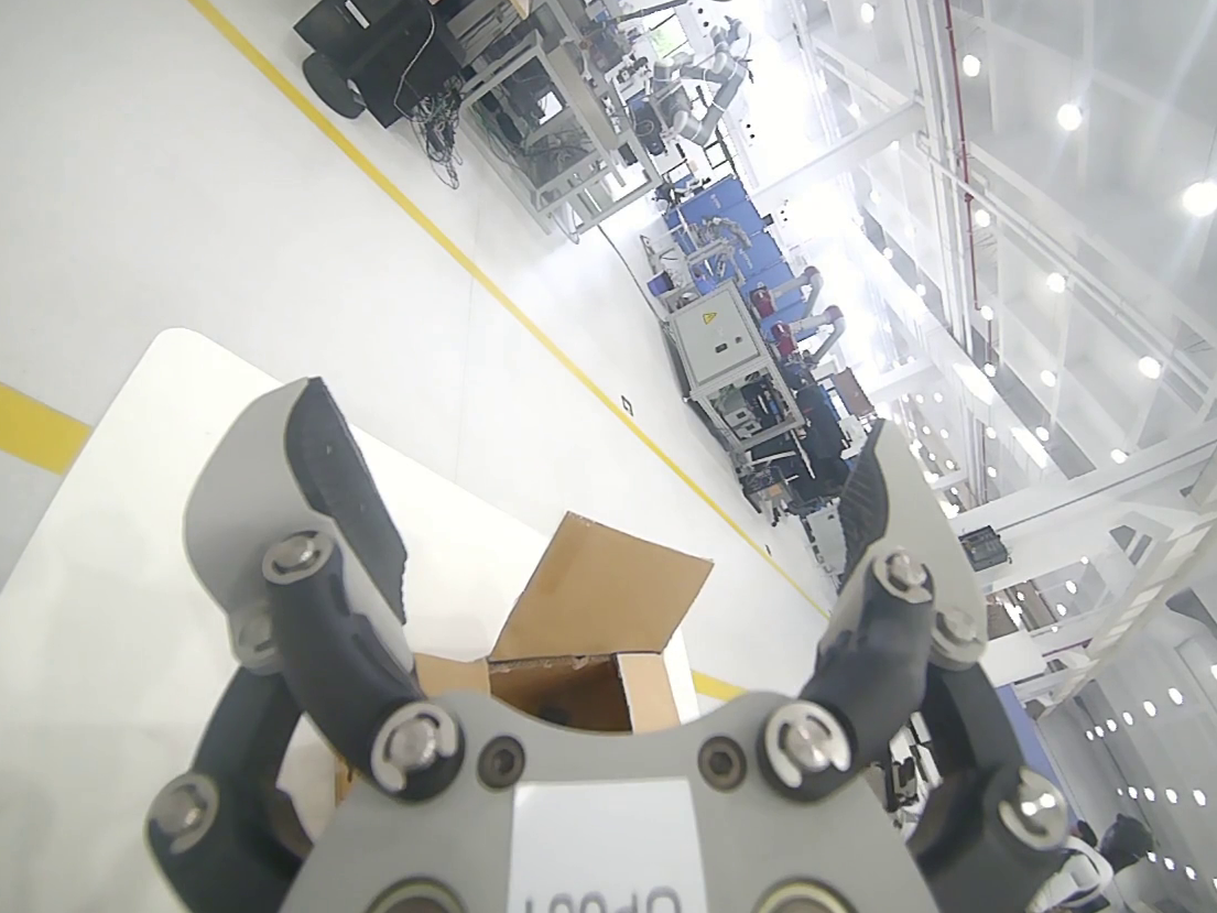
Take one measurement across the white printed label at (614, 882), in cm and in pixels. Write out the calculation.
True size ≈ 2.0 cm
Edges: (509, 882), (704, 882)
Apparent size = 704 − 509 = 195 px
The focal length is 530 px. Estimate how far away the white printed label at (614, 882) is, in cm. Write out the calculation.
Distance = focal length × true size ÷ apparent size = 530 × 2.0 ÷ 195 = 5.4 cm
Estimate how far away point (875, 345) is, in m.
7.494
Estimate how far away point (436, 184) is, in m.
2.442
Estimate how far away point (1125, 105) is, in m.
4.014
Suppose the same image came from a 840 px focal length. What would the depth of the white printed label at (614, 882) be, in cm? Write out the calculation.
Distance = focal length × true size ÷ apparent size = 840 × 2.0 ÷ 195 = 8.6 cm
